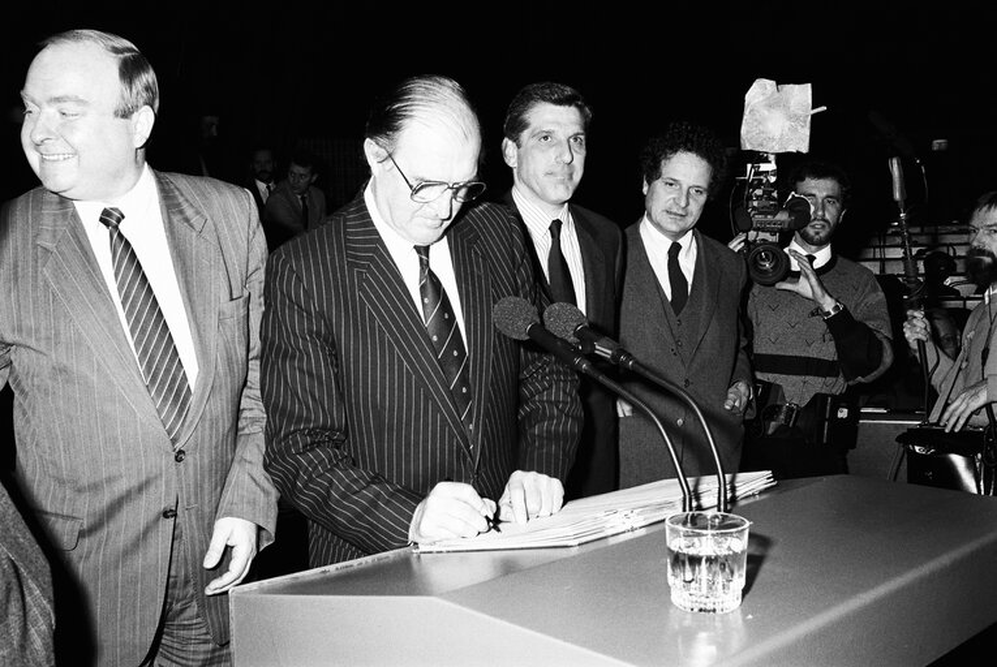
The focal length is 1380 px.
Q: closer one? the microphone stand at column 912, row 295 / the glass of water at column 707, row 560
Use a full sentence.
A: When the microphone stand at column 912, row 295 and the glass of water at column 707, row 560 are compared by distance to the camera, the closer is the glass of water.
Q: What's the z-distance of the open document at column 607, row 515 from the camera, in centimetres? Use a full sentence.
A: Looking through the camera, the open document at column 607, row 515 is about 168.7 centimetres away.
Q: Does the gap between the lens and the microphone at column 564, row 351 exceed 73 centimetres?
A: yep
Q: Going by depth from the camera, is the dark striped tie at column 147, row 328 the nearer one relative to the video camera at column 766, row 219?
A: yep
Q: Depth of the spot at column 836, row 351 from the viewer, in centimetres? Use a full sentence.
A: In camera coordinates, the spot at column 836, row 351 has a depth of 328.2 centimetres.
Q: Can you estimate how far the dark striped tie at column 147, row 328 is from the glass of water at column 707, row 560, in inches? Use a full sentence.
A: The distance separating the glass of water at column 707, row 560 and the dark striped tie at column 147, row 328 is roughly 37.3 inches.
